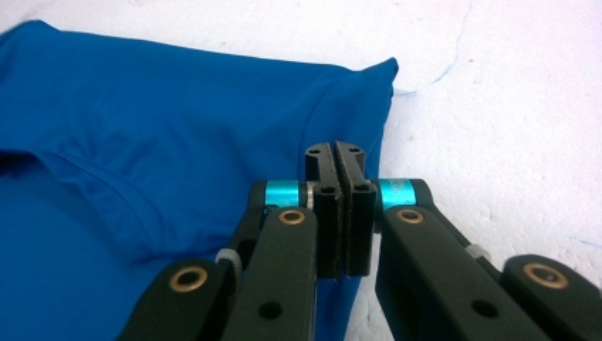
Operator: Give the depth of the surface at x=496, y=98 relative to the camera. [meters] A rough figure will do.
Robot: 0.15m.
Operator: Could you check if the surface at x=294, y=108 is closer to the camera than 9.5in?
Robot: Yes.
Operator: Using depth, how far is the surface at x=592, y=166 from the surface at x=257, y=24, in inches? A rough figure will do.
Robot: 8in.
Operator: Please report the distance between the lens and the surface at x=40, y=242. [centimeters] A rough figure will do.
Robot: 16cm.
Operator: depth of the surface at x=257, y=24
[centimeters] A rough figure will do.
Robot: 22cm.
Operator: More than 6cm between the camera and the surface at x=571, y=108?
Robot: Yes.
